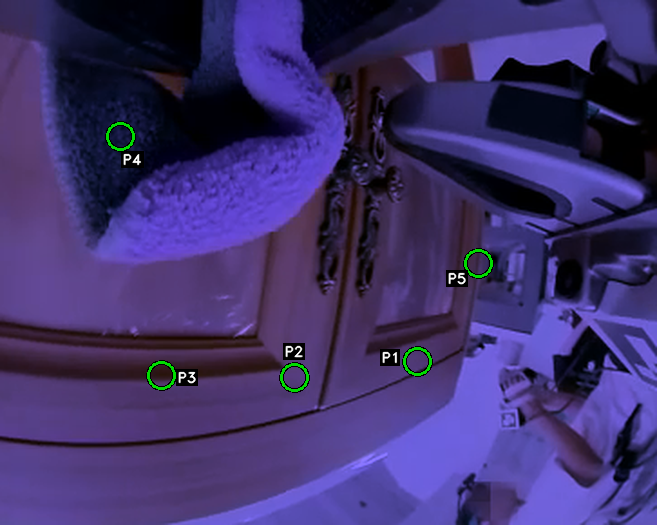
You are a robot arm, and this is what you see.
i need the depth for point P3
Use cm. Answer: Around 10.3 cm.
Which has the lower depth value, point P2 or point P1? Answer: Point P2.
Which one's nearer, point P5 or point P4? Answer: Point P4.
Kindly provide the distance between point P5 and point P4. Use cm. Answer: Around 41.8 cm.
